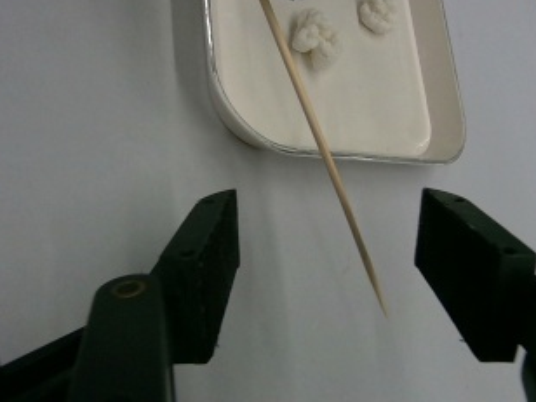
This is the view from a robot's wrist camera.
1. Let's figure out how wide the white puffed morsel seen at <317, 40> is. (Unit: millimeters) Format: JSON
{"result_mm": 22}
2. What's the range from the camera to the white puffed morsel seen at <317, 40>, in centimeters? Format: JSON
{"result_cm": 15.9}
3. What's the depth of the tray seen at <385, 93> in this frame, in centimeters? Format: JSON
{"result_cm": 20.0}
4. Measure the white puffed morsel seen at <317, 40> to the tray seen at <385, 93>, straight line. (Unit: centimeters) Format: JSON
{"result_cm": 5.6}
